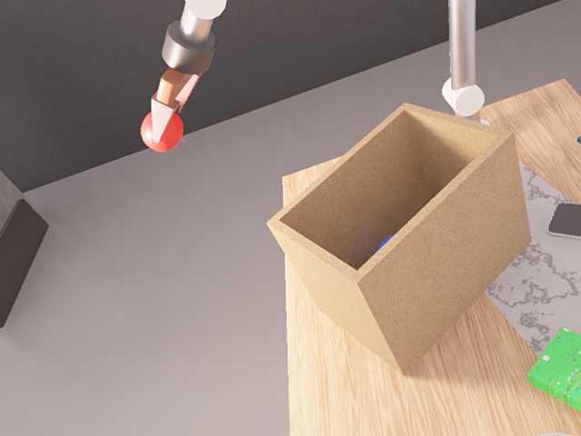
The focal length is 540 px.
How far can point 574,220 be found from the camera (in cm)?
84.5

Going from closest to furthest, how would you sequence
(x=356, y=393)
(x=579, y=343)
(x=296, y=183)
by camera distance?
(x=579, y=343) < (x=356, y=393) < (x=296, y=183)

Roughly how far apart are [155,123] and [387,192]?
39.4 centimetres

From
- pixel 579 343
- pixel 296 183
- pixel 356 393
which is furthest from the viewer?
pixel 296 183

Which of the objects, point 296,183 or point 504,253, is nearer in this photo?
point 504,253

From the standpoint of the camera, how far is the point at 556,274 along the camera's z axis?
80.1cm

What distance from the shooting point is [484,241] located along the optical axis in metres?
0.78

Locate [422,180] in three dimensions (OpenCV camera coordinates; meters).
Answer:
(0.229, -0.065, 0.945)

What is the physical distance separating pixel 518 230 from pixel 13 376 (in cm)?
246.7

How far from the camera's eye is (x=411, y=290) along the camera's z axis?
716 mm

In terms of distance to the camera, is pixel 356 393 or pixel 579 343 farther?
pixel 356 393

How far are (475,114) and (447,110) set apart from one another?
5.654 feet

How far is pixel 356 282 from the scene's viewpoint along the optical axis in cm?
64.7

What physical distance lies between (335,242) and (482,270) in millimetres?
226

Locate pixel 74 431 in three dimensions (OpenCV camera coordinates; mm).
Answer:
(-848, 841, 2140)

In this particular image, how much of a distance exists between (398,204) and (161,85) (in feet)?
1.42

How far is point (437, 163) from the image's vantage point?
35.06 inches

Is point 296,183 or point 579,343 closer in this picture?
point 579,343

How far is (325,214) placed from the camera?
2.752ft

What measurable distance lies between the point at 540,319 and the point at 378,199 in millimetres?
300

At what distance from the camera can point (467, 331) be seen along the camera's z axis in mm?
796

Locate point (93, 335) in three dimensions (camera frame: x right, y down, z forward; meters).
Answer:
(-0.910, 0.542, 2.507)

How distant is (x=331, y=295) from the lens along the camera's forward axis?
78.7 centimetres
